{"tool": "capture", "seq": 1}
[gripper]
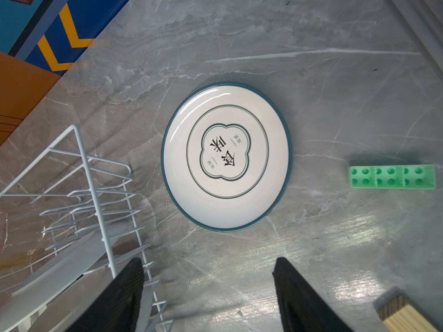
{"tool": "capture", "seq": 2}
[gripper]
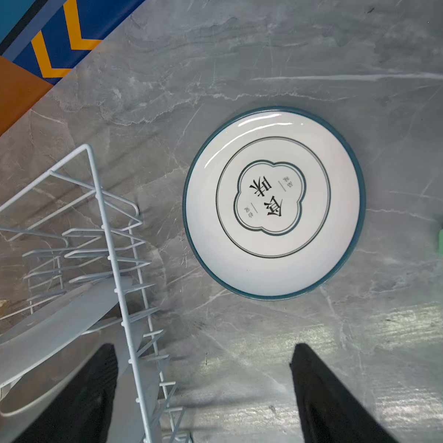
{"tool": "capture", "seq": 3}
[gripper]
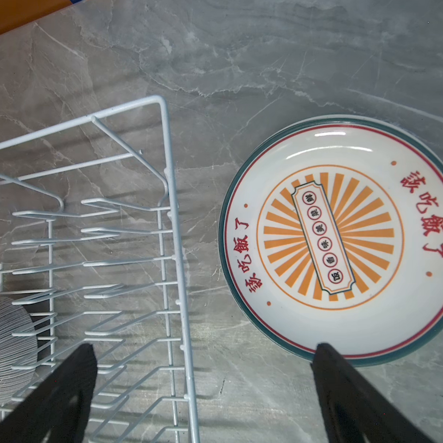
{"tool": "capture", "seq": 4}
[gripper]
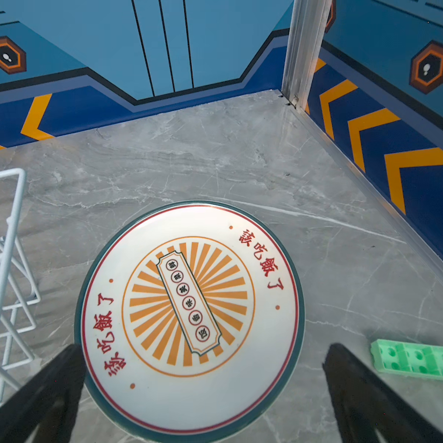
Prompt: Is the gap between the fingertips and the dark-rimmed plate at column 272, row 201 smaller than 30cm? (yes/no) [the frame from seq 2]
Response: Yes.

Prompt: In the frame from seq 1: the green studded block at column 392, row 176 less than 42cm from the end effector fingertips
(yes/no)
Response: Yes.

